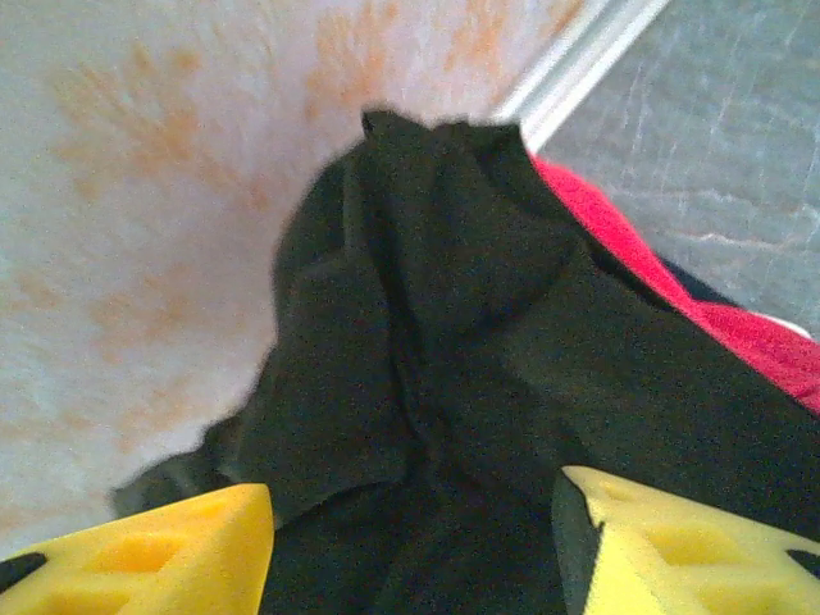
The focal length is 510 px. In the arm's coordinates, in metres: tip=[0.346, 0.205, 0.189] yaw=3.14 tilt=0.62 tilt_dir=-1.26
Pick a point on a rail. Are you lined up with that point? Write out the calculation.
Rail: at (577, 64)
Going straight down, the gripper lands at: (454, 451)
Offset right in the picture ≈ 0.057 m
Offset up in the picture ≈ 0.195 m
Picture right, in the arm's axes = (cos(yaw), sin(yaw)) = (cos(3.14), sin(3.14)) = (-1.000, 0.002)
Picture up, in the arm's axes = (-sin(yaw), cos(yaw)) = (-0.002, -1.000)
Move = offset right · picture right + offset up · picture up = 0.057 · (-1.000, 0.002) + 0.195 · (-0.002, -1.000) = (-0.057, -0.195) m
Goal = tip + move = (0.346, 0.205) + (-0.057, -0.195) = (0.289, 0.010) m
Length of the move = √((-0.057)² + (-0.195)²) = 0.203 m
Lined up (within 0.02 m)? 0.203 ≥ 0.02, so no
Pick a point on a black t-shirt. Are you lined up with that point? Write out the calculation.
Black t-shirt: at (487, 333)
Going straight down, the gripper lands at: (454, 451)
Offset right in the picture ≈ 0.011 m
Offset up in the picture ≈ 0.034 m
Picture right, in the arm's axes = (cos(yaw), sin(yaw)) = (cos(3.14), sin(3.14)) = (-1.000, 0.002)
Picture up, in the arm's axes = (-sin(yaw), cos(yaw)) = (-0.002, -1.000)
Move = offset right · picture right + offset up · picture up = 0.011 · (-1.000, 0.002) + 0.034 · (-0.002, -1.000) = (-0.011, -0.034) m
Goal = tip + move = (0.346, 0.205) + (-0.011, -0.034) = (0.335, 0.171) m
Length of the move = √((-0.011)² + (-0.034)²) = 0.036 m
Lined up (within 0.02 m)? 0.036 ≥ 0.02, so no
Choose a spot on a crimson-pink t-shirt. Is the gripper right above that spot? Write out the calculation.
Crimson-pink t-shirt: at (619, 236)
Going straight down, the gripper lands at: (454, 451)
Offset right in the picture ≈ 0.053 m
Offset up in the picture ≈ 0.067 m
Picture right, in the arm's axes = (cos(yaw), sin(yaw)) = (cos(3.14), sin(3.14)) = (-1.000, 0.002)
Picture up, in the arm's axes = (-sin(yaw), cos(yaw)) = (-0.002, -1.000)
Move = offset right · picture right + offset up · picture up = 0.053 · (-1.000, 0.002) + 0.067 · (-0.002, -1.000) = (-0.053, -0.067) m
Goal = tip + move = (0.346, 0.205) + (-0.053, -0.067) = (0.293, 0.138) m
Length of the move = √((-0.053)² + (-0.067)²) = 0.085 m
Lined up (within 0.02 m)? 0.085 ≥ 0.02, so no
